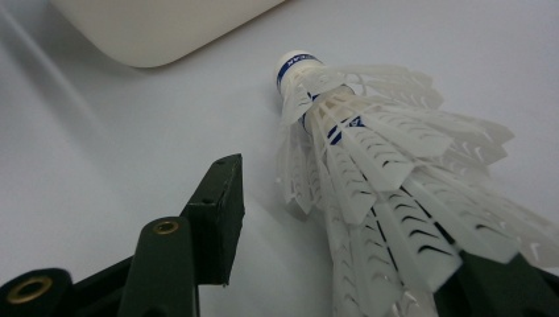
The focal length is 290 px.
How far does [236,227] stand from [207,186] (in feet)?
0.052

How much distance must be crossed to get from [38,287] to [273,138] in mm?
106

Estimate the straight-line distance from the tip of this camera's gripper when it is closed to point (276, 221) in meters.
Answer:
0.023

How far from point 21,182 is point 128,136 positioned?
0.051 metres

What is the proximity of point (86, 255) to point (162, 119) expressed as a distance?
73 millimetres

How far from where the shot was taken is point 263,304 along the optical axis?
0.103m

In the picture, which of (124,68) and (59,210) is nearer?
(59,210)

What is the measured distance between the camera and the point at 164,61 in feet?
0.553

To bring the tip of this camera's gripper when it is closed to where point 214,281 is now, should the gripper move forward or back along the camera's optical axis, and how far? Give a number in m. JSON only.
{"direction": "back", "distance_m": 0.041}

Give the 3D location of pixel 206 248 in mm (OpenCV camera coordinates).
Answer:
(-18, 23, 72)

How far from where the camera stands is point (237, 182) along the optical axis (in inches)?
3.60

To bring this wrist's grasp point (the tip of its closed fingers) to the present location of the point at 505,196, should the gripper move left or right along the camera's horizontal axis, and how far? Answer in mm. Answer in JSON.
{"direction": "right", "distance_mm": 89}

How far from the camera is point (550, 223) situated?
0.114m

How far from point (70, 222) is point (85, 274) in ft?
0.086

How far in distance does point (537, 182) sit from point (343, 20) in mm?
147

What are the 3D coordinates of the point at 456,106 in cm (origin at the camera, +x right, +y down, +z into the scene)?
(9.5, -2.8, 15.3)

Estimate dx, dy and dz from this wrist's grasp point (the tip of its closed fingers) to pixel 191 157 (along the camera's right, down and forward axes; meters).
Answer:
(-0.051, -0.007, 0.027)

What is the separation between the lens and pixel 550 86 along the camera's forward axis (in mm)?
159

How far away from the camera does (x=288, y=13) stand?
206mm

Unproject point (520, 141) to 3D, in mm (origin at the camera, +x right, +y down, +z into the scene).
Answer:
(118, -8, 139)

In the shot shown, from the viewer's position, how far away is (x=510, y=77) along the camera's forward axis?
0.538ft

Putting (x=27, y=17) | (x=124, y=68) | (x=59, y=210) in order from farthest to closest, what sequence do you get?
(x=27, y=17) > (x=124, y=68) > (x=59, y=210)

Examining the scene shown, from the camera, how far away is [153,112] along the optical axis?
0.156 m

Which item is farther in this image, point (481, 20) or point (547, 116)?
point (481, 20)

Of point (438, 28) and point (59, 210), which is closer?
point (59, 210)

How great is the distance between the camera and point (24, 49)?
0.190m

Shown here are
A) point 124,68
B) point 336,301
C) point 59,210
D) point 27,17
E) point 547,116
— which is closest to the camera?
point 336,301
